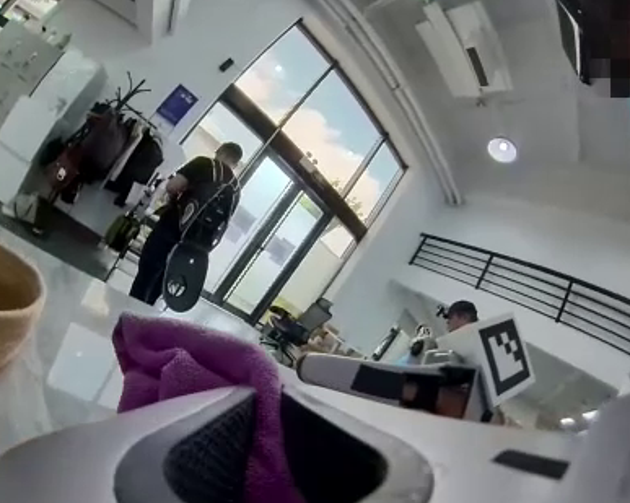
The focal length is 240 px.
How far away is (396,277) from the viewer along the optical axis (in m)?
5.39

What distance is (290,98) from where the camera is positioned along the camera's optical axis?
3.47 meters

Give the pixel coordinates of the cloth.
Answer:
(194,360)

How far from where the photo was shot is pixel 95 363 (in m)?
0.24

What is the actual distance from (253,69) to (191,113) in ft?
4.08

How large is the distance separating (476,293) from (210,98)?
5227mm

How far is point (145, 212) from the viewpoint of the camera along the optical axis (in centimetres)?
184.5

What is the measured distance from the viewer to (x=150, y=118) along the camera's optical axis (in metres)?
2.21

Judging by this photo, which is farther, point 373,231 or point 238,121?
point 373,231

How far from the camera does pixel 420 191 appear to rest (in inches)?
208.24

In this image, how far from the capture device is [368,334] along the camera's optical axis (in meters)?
5.27

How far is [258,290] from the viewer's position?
3.88 m

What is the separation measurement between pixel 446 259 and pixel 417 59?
12.601 feet

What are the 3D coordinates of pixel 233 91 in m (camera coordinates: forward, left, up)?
(2.929, 1.024, 2.219)

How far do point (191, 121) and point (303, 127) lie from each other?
1.79 meters

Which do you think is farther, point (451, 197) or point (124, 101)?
point (451, 197)

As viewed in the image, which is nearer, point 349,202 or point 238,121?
point 238,121

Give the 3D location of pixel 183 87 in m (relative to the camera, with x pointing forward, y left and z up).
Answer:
(2.353, 1.469, 2.008)
